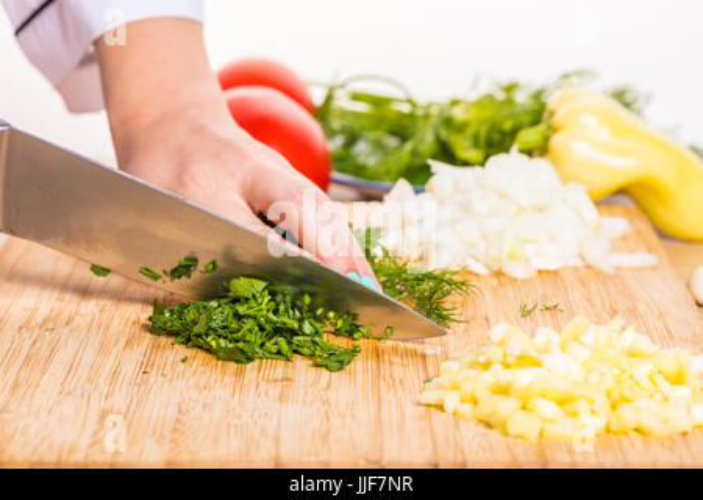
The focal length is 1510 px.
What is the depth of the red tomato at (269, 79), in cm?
97.2
